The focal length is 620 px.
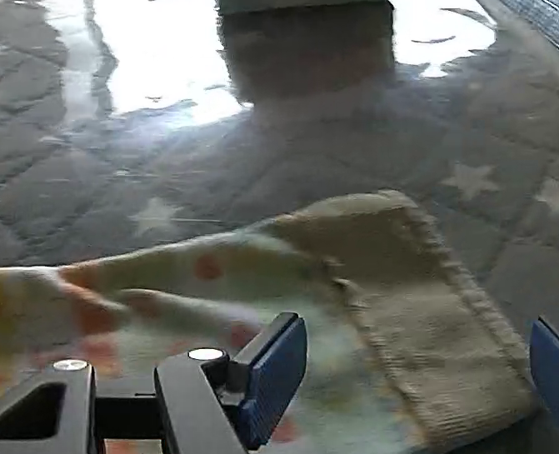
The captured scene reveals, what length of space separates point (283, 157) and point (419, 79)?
0.10m

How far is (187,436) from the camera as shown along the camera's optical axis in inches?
2.98

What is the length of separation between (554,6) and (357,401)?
47.57 inches

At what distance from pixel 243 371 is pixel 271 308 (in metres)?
0.10

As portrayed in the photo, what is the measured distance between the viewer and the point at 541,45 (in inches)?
13.23

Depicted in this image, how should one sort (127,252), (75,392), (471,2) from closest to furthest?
1. (75,392)
2. (127,252)
3. (471,2)

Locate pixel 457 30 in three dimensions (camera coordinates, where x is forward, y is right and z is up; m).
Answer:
(0.355, 0.108, 0.122)

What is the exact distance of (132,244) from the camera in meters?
0.24

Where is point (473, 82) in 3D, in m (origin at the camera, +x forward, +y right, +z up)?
(0.308, 0.101, 0.076)

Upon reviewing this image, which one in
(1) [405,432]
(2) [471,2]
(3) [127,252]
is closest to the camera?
(1) [405,432]

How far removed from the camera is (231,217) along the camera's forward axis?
24.5cm

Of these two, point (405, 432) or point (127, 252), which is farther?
point (127, 252)

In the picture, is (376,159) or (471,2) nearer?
(376,159)

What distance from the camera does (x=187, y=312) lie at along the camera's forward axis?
207mm

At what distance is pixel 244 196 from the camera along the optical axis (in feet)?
0.83

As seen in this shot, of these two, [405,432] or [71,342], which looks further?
[71,342]

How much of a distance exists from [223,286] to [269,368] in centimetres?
11.0

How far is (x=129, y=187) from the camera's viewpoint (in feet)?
0.87

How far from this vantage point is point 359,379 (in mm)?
181

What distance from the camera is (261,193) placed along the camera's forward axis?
0.835 ft

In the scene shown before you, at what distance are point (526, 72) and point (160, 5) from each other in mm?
266

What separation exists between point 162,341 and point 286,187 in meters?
0.09

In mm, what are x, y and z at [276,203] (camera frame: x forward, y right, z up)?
(249, -1, 9)
